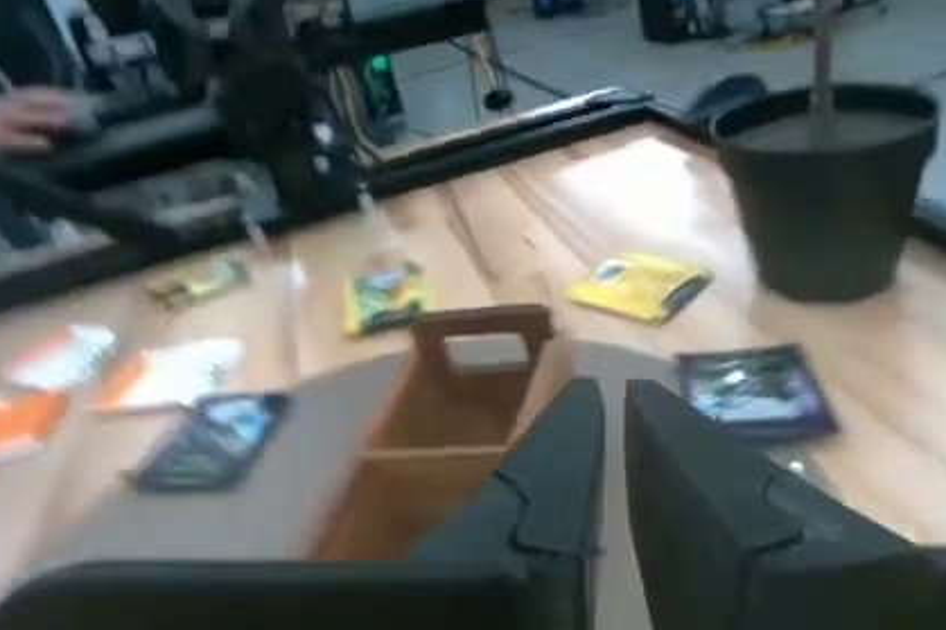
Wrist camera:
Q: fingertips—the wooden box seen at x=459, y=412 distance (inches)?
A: That's about 10.6 inches.
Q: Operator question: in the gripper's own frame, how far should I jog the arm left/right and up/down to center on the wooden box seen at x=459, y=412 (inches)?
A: You'd move 2.2 inches left and 5.3 inches down.
